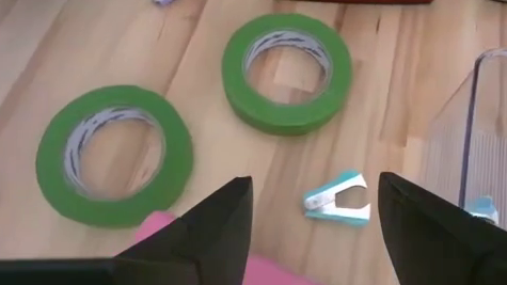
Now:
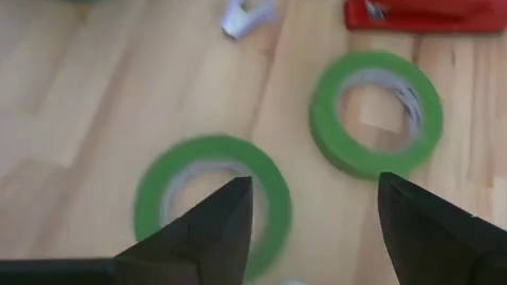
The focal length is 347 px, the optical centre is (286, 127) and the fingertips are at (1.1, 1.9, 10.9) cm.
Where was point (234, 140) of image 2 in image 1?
[140, 90]
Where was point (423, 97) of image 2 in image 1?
[334, 57]
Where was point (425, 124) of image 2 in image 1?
[332, 80]
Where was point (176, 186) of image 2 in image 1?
[85, 133]
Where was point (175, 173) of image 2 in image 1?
[82, 120]
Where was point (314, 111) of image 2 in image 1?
[224, 68]
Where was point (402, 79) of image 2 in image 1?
[315, 39]
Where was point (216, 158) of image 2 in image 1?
[122, 107]
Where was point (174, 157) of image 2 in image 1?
[81, 105]
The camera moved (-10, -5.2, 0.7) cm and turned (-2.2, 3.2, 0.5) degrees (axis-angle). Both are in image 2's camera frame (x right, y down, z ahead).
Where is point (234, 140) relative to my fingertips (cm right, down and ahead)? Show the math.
Match in image 1: (140, 90)
Lens distortion: small
With the camera's turn undone = (140, 90) rotated by (2.2, -3.2, -0.5) degrees = (115, 77)
Disparity in x = 115 - 234 = -119 px
Pixels from centre = 115 - 286 = -171 px
Depth = (focal length * move right - pixels from centre * move ahead) / disparity = (347 * (-10) - (-171) * 0.7) / (-119) = (-3470 - (-119.7)) / (-119) = -3350.3 / (-119) = 28.2 cm
Right of the camera = (x - centre x) * depth / focal length = (234 - 286) * 28.2 / 347 = -4.2 cm
Down from the camera = (y - centre y) * depth / focal length = (140 - 127) * 28.2 / 347 = 1.1 cm
Offset = (right, down, depth) - fingertips = (-4.2, 1.1, 28.2) - (1.1, 1.9, 10.9) = (-5.3, -0.8, 17.3) cm
Between the fingers? no
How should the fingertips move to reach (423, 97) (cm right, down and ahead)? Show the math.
Match in image 1: (334, 57)
Lens distortion: small
With the camera's turn undone = (334, 57) rotated by (2.2, -3.2, -0.5) degrees = (314, 43)
Disparity in x = 314 - 423 = -109 px
Pixels from centre = 314 - 286 = 28 px
Depth = (focal length * move right - pixels from centre * move ahead) / disparity = (347 * (-10) - 28 * 0.7) / (-109) = (-3470 - 19.6) / (-109) = -3489.6 / (-109) = 32.0 cm
Right of the camera = (x - centre x) * depth / focal length = (423 - 286) * 32.0 / 347 = 12.6 cm
Down from the camera = (y - centre y) * depth / focal length = (97 - 127) * 32.0 / 347 = -2.8 cm
Offset = (right, down, depth) - fingertips = (12.6, -2.8, 32.0) - (1.1, 1.9, 10.9) = (11.5, -4.7, 21.1) cm
Between the fingers? no
